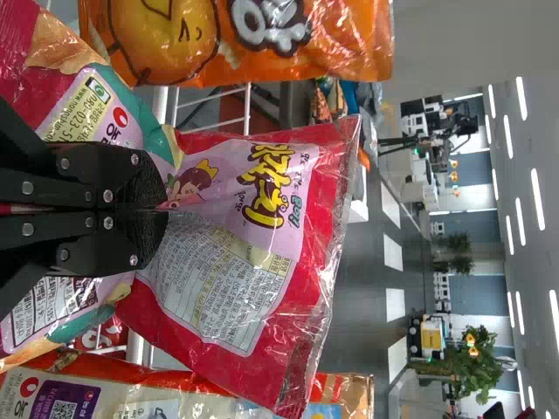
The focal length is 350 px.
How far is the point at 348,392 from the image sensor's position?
0.636 feet

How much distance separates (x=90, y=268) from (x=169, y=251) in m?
0.048

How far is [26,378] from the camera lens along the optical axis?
0.550 ft

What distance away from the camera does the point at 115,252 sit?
0.432ft

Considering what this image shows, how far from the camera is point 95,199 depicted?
12.2 centimetres

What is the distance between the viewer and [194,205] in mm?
167

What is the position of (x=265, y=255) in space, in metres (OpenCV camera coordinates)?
(-0.008, 0.020, 0.147)

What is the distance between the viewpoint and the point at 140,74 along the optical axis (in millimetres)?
238

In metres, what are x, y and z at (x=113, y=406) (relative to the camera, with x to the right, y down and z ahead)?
(-0.081, 0.096, 0.163)

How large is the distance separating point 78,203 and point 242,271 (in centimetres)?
7.0

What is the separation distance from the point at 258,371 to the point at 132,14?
0.229 meters

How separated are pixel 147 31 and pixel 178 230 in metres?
0.145

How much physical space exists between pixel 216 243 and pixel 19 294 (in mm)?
76

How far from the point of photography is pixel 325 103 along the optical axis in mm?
1109

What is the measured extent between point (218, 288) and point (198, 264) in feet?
0.050

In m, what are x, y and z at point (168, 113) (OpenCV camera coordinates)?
(-0.111, -0.090, 0.330)

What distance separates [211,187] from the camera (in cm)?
16.4

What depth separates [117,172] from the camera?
0.132 metres

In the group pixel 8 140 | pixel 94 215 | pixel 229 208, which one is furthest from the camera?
pixel 229 208

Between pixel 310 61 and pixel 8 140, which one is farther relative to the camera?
pixel 310 61

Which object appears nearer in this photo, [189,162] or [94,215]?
[94,215]

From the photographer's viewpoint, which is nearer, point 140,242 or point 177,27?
point 140,242

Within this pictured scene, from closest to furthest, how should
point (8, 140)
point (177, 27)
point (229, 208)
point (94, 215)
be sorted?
point (8, 140) < point (94, 215) < point (229, 208) < point (177, 27)
